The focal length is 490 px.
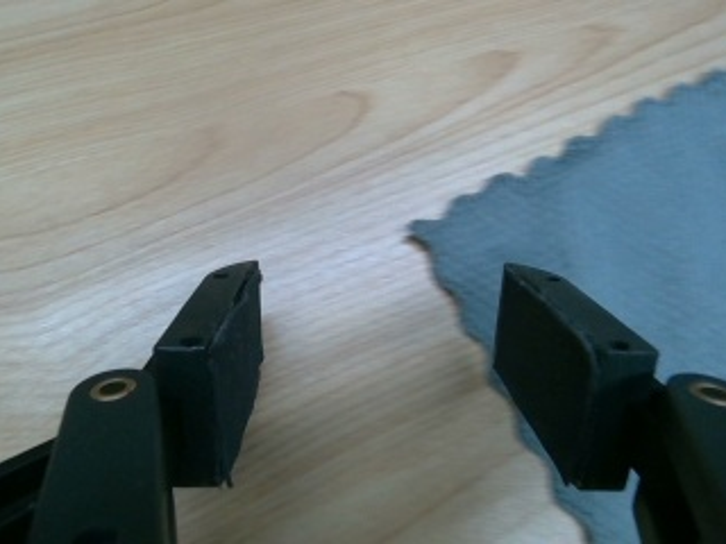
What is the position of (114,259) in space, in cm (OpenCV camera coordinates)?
(-5.9, -0.3, 11.3)

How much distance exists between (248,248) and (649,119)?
123 mm

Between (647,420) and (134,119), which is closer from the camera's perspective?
(647,420)

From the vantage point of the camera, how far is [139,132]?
12.7 centimetres

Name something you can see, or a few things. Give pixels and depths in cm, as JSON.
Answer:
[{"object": "grey cloth", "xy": [668, 214], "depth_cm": 13.7}]

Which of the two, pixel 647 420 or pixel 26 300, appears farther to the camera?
pixel 26 300

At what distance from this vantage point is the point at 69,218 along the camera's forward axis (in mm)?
115

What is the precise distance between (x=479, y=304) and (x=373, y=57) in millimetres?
80

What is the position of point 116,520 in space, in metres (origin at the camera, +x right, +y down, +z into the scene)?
(-0.024, 0.024, 0.045)

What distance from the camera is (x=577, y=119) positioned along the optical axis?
14.6 cm

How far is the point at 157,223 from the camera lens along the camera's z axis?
0.387 feet

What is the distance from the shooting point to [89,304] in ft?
0.356

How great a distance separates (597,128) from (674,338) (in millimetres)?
62

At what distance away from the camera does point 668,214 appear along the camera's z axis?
13.7cm

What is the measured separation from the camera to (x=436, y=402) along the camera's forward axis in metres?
0.110

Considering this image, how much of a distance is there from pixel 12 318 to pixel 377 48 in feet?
0.397

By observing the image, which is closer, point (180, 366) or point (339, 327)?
point (180, 366)

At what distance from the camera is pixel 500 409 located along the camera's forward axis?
112 millimetres
